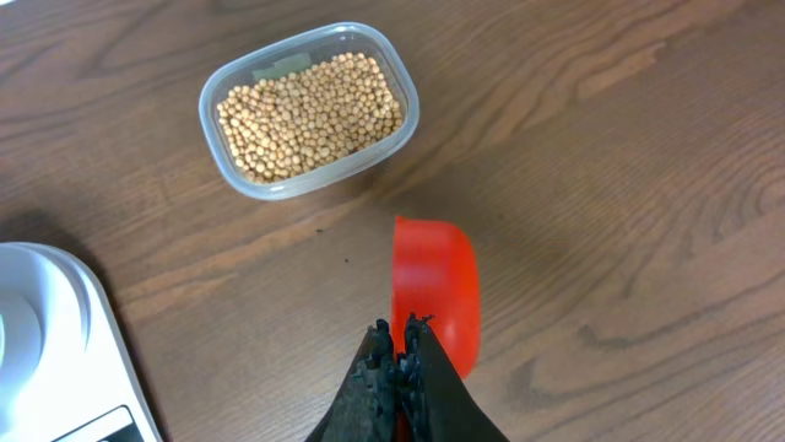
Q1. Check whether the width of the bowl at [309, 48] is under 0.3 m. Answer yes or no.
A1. Yes.

